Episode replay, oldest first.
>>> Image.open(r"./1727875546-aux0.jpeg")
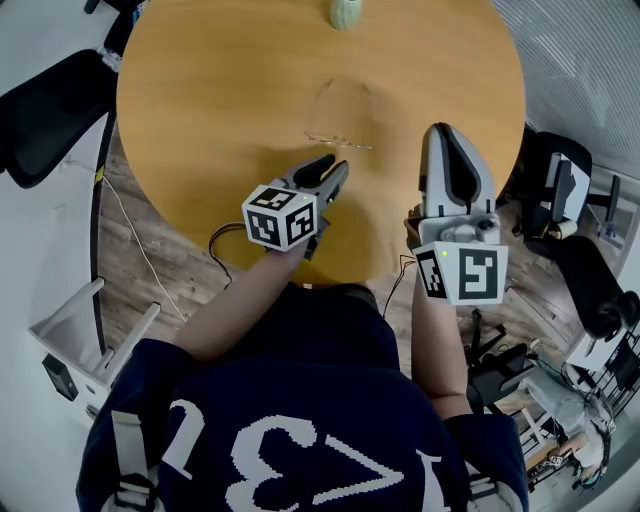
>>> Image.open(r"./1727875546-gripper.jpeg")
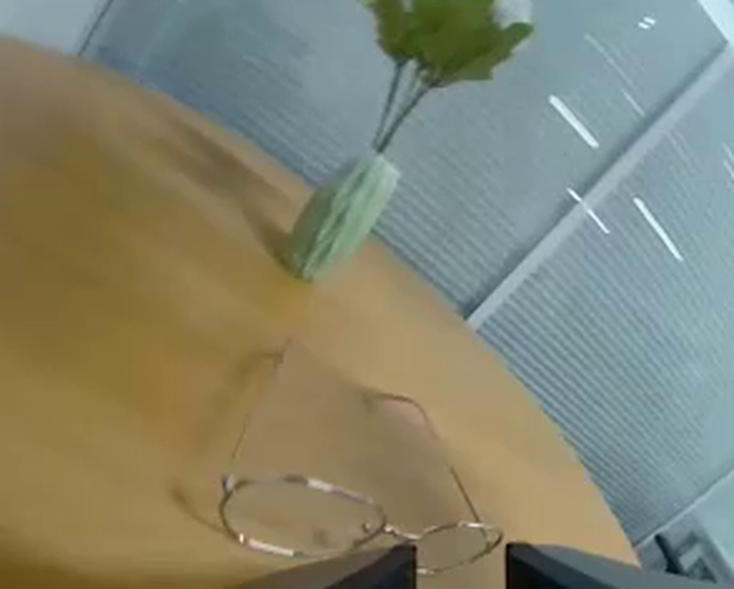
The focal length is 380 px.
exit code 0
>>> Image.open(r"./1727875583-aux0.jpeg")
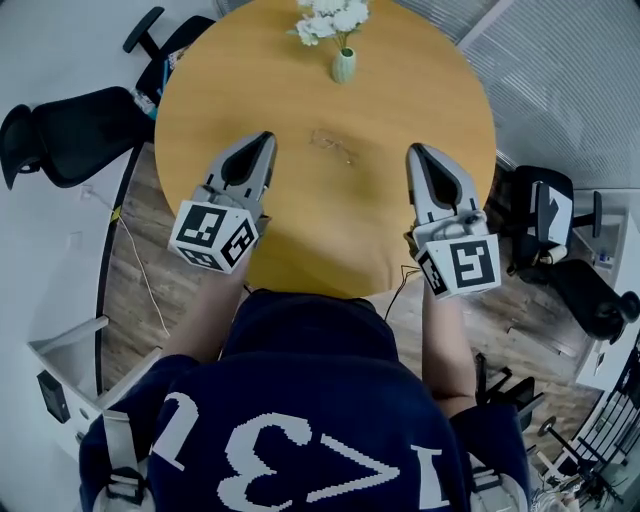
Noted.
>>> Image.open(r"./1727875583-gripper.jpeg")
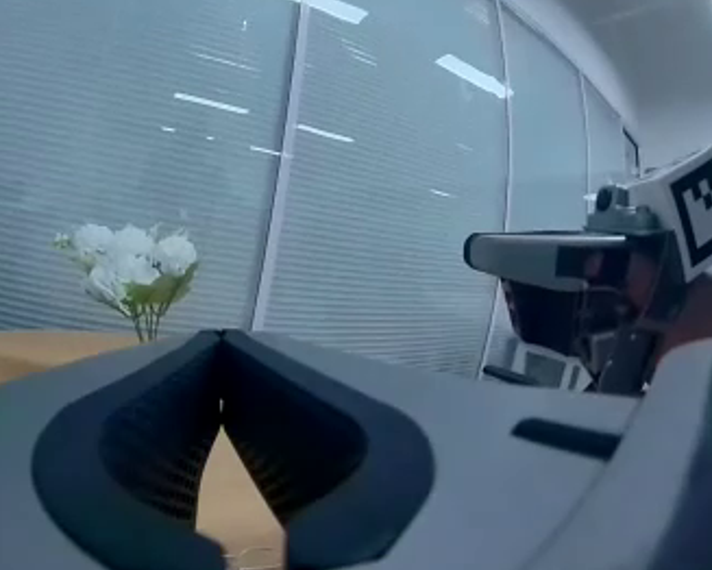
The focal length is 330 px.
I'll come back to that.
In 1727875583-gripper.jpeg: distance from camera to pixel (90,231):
11.0 in
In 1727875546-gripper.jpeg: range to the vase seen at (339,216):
12.4 in
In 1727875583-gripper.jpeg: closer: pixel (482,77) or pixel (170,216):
Pixel (170,216)
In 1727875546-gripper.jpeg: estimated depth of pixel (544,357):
31.5 in
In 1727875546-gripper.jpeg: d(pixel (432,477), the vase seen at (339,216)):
8.3 in
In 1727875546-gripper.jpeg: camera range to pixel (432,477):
8.5 in
